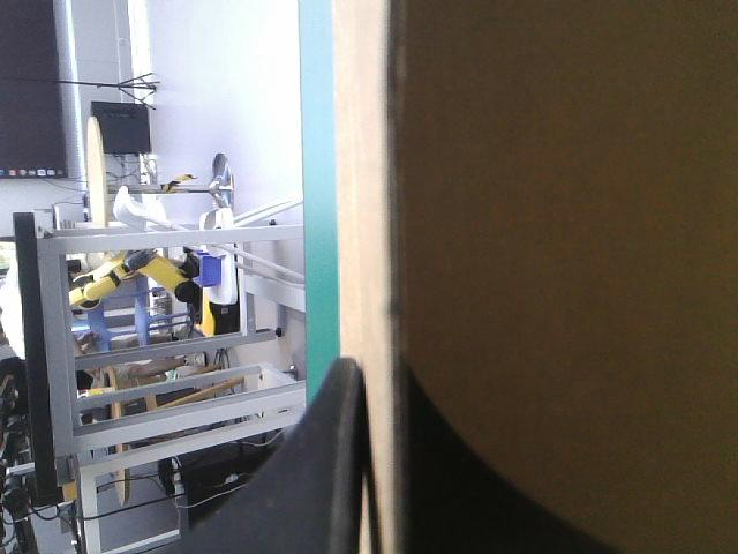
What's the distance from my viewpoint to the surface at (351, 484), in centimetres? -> 7.7 centimetres
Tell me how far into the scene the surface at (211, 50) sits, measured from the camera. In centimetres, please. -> 390.4 centimetres
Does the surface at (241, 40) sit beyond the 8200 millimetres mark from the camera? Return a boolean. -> false
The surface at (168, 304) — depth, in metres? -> 4.082 metres
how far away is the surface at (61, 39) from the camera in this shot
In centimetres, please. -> 446.6 centimetres
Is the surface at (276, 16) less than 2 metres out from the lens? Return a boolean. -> false
